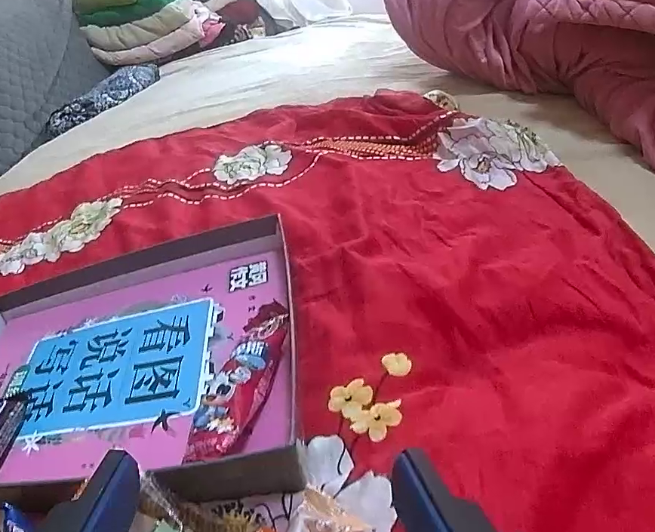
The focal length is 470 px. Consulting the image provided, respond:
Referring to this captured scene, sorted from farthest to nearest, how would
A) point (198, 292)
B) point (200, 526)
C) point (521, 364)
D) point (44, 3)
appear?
point (44, 3) → point (198, 292) → point (521, 364) → point (200, 526)

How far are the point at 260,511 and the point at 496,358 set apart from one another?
15.7 cm

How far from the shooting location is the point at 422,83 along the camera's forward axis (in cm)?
75.7

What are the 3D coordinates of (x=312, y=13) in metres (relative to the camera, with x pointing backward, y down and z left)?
(-2.347, -1.433, 0.044)

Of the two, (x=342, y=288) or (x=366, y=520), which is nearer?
(x=366, y=520)

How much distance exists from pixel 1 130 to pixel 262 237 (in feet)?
3.601

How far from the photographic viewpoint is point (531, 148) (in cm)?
45.5

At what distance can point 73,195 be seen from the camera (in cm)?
60.3

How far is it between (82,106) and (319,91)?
80.4 cm

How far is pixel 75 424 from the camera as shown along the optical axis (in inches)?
9.89

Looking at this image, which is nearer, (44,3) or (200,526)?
(200,526)

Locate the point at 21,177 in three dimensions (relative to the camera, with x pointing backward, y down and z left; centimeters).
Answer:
(-81.2, -21.1, 63.0)

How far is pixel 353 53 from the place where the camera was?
1.022 meters

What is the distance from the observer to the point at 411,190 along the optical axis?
414 mm

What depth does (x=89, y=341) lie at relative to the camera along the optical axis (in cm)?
32.4

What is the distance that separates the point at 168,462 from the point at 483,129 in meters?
0.424

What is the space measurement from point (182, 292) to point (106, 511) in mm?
289

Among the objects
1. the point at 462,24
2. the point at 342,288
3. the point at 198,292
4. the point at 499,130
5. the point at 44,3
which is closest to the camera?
the point at 342,288

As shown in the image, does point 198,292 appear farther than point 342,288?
Yes

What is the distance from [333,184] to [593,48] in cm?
42.0

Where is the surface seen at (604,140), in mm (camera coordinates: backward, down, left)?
(-491, -167, -348)

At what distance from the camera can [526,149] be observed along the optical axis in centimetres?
45.6

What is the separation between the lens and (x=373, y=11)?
2499mm
